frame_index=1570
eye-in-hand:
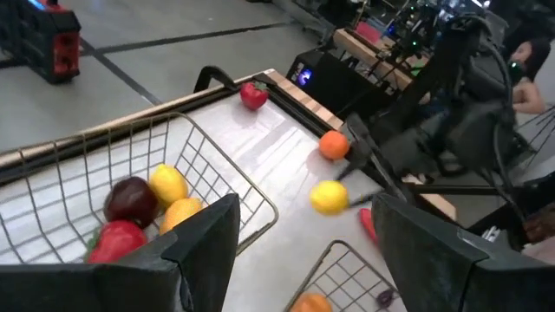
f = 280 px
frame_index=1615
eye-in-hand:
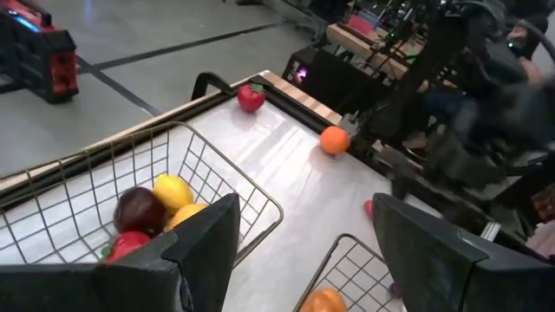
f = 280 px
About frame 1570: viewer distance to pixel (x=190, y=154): 54.8 centimeters
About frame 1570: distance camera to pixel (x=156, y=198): 38.5 centimeters
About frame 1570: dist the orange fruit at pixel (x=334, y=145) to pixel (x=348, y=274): 32.3 centimeters
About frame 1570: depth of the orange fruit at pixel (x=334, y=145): 72.6 centimeters
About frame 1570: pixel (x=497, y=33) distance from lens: 46.3 centimeters
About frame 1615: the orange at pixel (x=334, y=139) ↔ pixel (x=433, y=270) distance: 67.1 centimeters
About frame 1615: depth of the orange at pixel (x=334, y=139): 72.9 centimeters
